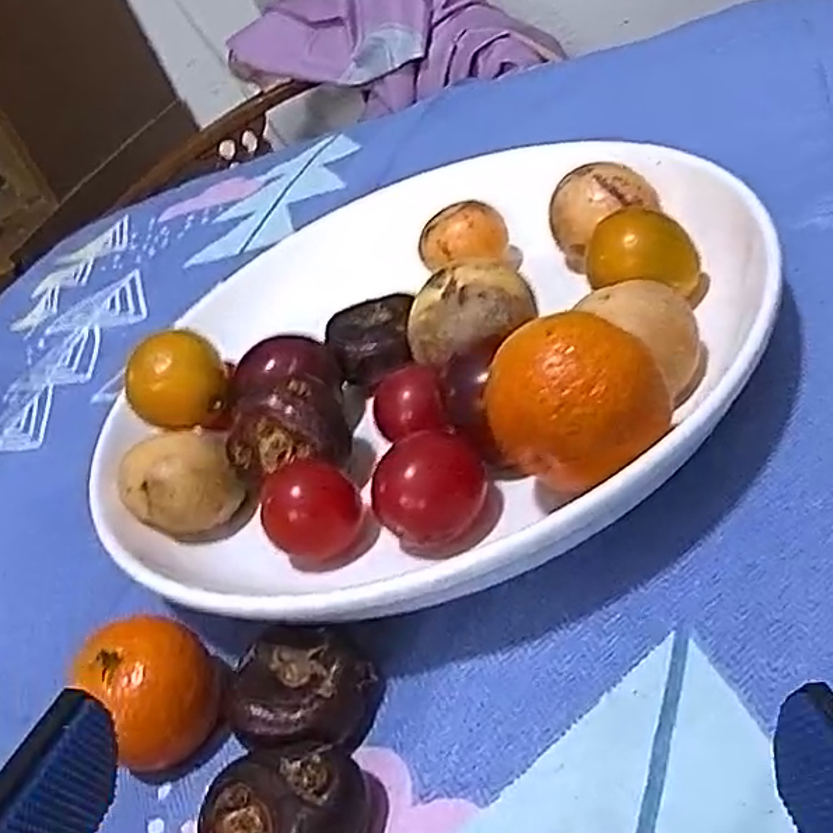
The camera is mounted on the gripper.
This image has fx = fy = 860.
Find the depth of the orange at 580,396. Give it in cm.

~20.0 centimeters

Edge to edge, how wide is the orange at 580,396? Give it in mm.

~45 millimeters

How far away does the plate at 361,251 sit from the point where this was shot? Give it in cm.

~38.9 centimeters

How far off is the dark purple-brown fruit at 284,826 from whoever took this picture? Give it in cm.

~18.2 centimeters

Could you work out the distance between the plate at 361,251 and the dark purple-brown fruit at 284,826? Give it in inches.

~10.8 inches

